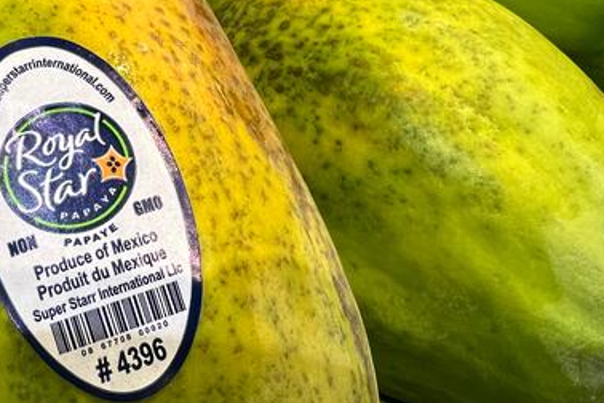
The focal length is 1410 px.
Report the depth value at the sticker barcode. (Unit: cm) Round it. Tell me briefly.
29cm, roughly.
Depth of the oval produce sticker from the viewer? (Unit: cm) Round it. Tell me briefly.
Looks like 29cm.
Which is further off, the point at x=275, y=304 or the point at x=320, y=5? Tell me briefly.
The point at x=320, y=5.
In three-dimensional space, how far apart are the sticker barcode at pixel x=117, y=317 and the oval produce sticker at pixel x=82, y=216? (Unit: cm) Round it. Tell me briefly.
About 2cm.
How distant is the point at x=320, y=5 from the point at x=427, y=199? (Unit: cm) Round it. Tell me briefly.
That's roughly 7cm.
